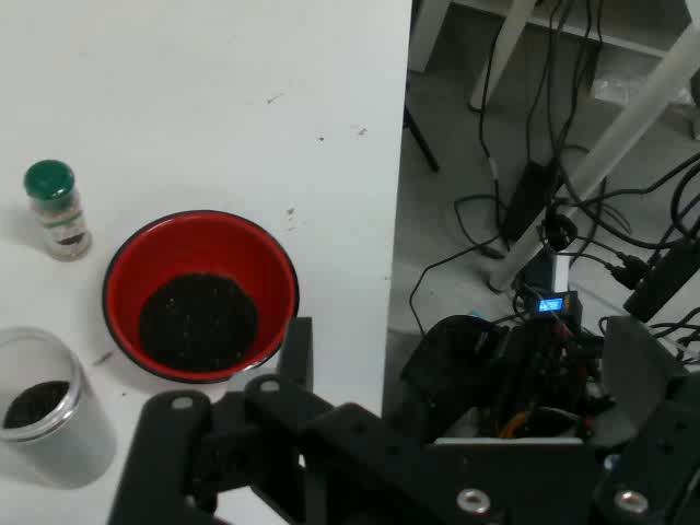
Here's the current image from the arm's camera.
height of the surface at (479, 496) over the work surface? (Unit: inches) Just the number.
18.4
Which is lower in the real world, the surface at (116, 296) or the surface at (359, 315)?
surface at (359, 315)
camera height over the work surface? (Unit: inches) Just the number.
22.2
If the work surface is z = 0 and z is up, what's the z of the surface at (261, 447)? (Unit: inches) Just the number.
16.8
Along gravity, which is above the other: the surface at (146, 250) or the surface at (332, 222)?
surface at (146, 250)
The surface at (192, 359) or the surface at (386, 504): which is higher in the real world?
surface at (386, 504)
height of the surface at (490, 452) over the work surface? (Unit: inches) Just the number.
17.8
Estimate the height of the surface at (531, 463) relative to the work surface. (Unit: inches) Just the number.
17.9
